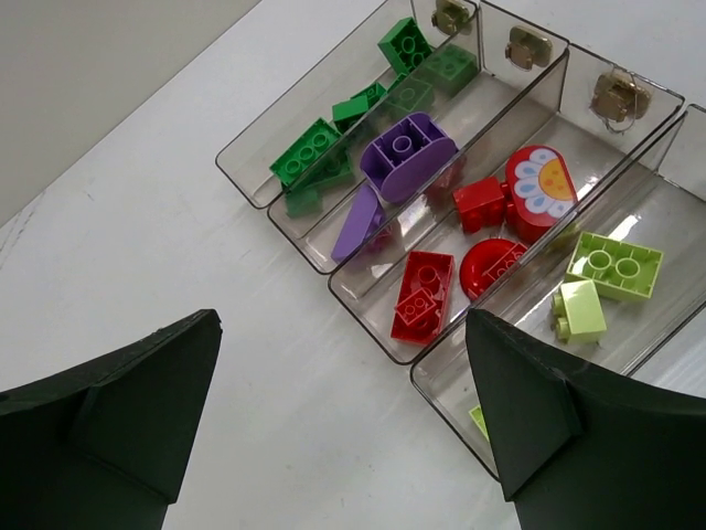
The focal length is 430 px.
Suppose the lime brick at x=623, y=269 got nudged directly away from the red lego at x=423, y=300. Would it move to the right or left in the image?
right
Viewing this image upside down (turned, not mirrored), which side of the lime brick at x=623, y=269 is the red lego at x=423, y=300 on, right or left?
right
